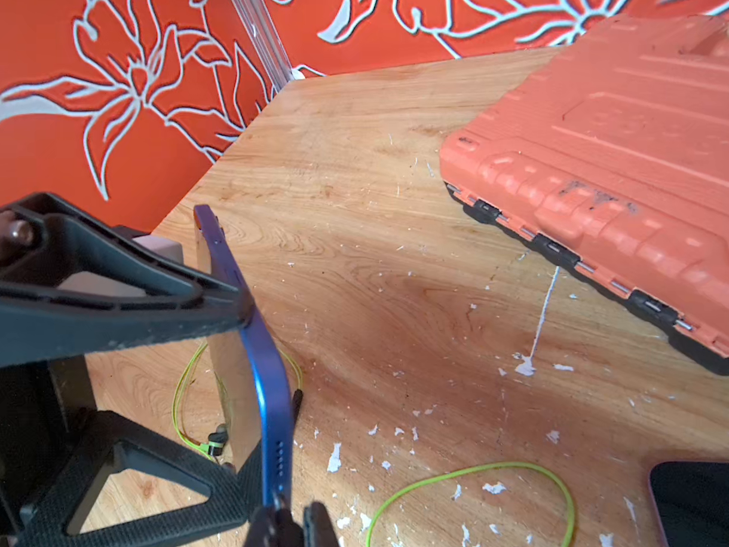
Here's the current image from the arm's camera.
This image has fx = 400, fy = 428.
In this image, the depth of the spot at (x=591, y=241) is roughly 27 cm.
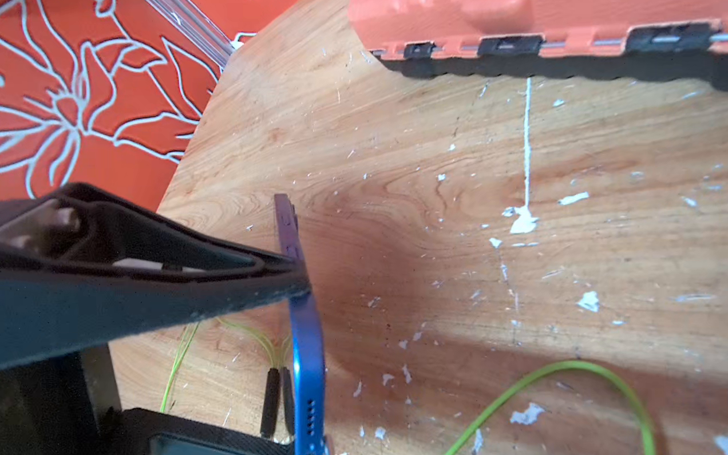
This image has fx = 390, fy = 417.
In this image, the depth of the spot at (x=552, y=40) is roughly 17 cm.
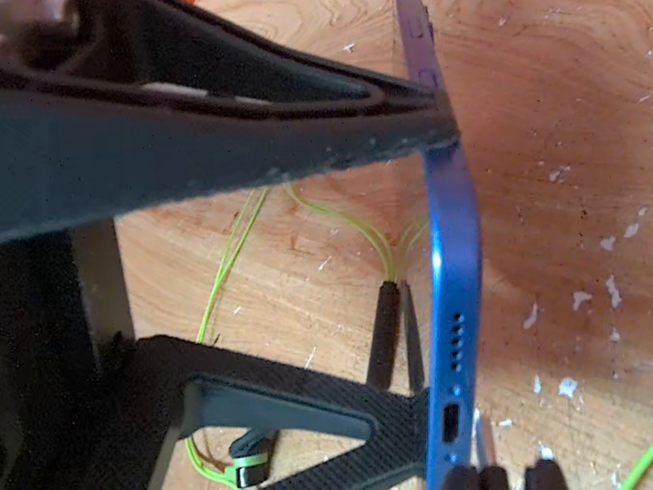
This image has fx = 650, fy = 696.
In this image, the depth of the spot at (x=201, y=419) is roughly 18 cm.
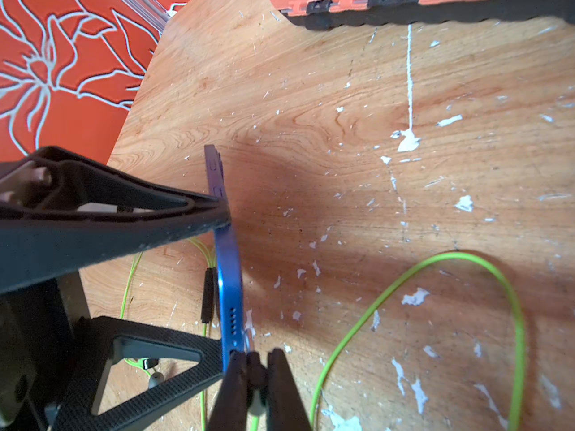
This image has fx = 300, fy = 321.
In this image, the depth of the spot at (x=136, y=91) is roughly 62 cm.
